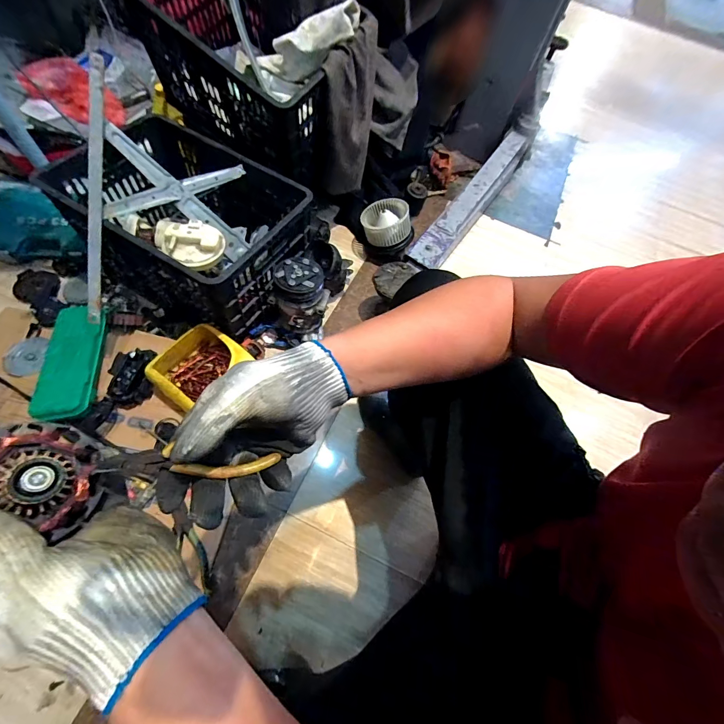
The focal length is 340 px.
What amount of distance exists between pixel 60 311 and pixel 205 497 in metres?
0.875

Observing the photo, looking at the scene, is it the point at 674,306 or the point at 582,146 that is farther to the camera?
the point at 582,146

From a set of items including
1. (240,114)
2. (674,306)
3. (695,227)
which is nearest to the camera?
(674,306)

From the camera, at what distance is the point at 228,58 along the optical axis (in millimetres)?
1003

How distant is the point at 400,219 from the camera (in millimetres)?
1009

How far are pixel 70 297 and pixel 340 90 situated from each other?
0.854 m

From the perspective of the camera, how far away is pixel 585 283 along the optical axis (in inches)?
10.89

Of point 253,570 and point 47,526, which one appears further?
point 253,570

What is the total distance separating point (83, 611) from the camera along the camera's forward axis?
0.554 feet

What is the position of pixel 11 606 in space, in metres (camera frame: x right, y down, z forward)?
(-0.170, 0.118, 0.163)

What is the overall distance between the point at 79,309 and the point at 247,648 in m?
0.840

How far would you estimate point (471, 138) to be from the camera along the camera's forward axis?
137.3cm

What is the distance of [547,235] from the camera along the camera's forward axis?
52.94 inches

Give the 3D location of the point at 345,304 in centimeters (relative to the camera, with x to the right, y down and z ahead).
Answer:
(-5.1, -17.3, 101.2)

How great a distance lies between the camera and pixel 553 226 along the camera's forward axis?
53.40 inches

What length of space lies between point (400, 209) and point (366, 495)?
2.714 ft

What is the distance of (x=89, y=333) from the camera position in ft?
2.620

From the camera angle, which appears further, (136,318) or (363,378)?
(136,318)

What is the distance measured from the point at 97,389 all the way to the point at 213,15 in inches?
40.61

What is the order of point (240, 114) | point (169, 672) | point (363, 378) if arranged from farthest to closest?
point (240, 114) > point (363, 378) > point (169, 672)

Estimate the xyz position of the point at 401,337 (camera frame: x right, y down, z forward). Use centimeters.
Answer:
(3.6, -2.2, 30.7)

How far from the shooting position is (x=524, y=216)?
1.362 m

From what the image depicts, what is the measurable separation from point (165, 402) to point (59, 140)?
0.791m
